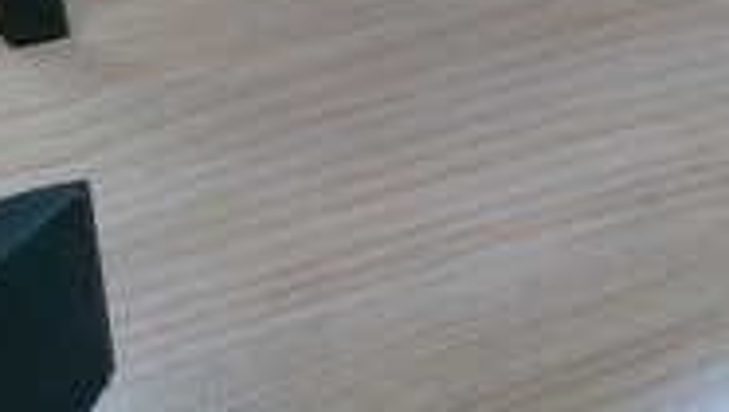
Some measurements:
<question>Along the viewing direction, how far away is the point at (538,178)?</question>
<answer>In camera coordinates, the point at (538,178) has a depth of 227 mm.</answer>
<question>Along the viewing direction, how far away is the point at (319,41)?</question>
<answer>In camera coordinates, the point at (319,41) has a depth of 274 mm.</answer>
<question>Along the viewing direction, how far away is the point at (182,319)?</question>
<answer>In camera coordinates, the point at (182,319) has a depth of 200 mm.</answer>
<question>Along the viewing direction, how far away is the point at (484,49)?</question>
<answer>In camera coordinates, the point at (484,49) has a depth of 268 mm.</answer>
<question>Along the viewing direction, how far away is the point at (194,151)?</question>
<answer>In camera coordinates, the point at (194,151) has a depth of 240 mm.</answer>
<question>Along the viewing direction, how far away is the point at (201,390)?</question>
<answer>In camera coordinates, the point at (201,390) has a depth of 187 mm.</answer>
